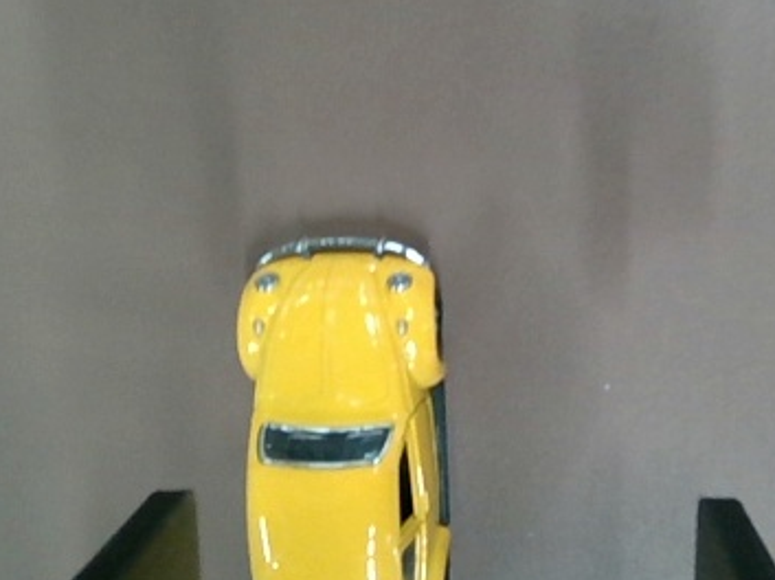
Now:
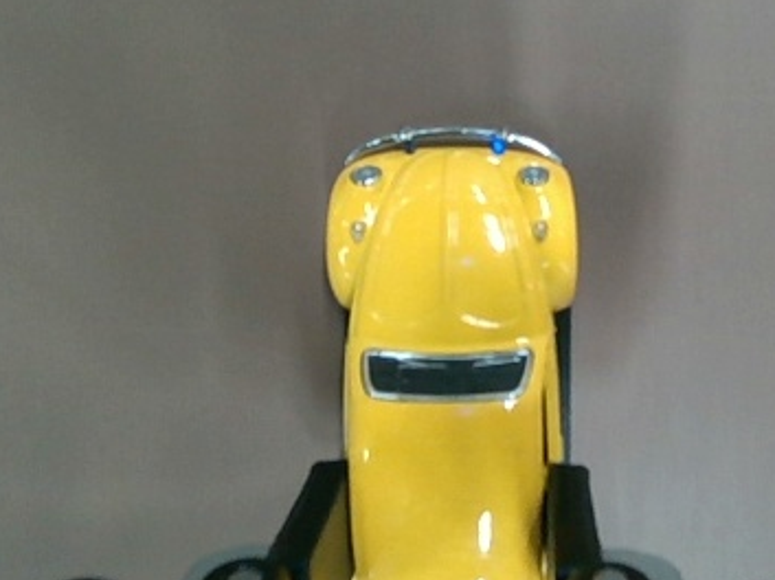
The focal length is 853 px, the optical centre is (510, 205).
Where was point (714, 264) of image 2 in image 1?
out of view
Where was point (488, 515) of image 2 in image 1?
moved
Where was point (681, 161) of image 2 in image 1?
out of view
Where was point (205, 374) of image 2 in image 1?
out of view
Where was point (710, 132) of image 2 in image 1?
out of view
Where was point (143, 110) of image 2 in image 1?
out of view
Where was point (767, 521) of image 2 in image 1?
out of view
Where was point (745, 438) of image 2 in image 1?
out of view
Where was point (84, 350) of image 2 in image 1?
out of view
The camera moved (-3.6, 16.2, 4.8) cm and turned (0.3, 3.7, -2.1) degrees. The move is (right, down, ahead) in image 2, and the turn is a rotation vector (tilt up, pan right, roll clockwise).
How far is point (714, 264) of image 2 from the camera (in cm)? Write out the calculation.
Same point in image 1: out of view, so can't triangulate
Estimated depth ≈ 17.0 cm
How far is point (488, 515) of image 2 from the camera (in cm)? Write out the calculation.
Same point in image 1: it moved, so can't triangulate
Estimated depth ≈ 14.2 cm
